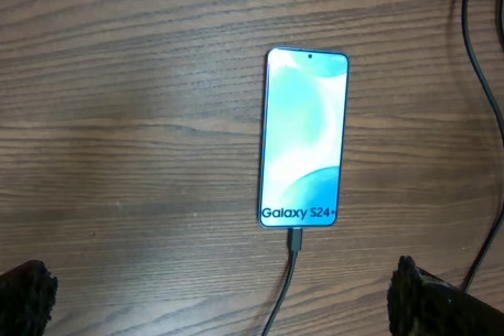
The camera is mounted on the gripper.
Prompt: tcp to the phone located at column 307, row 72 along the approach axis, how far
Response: ~0.241 meters

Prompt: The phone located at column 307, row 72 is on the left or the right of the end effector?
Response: Right

